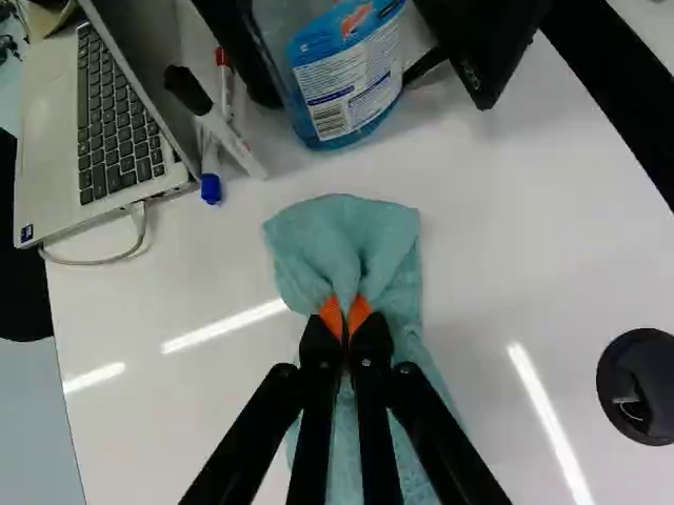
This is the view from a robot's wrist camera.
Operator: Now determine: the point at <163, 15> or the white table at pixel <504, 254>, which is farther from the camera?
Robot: The point at <163, 15> is deeper.
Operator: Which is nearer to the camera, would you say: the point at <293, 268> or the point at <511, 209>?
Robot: The point at <293, 268>, by the look of it.
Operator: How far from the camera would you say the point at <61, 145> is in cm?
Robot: Estimated at 27.9cm.
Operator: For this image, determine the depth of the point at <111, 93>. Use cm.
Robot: I'd say 28.3cm.
